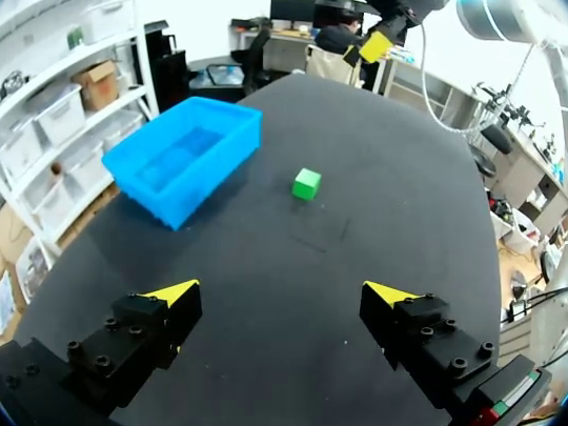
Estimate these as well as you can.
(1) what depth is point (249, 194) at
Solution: 32.1 cm or so.
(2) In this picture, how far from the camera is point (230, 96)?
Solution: The depth is 106.6 cm.
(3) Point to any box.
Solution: (214, 178)
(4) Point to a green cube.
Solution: (305, 183)
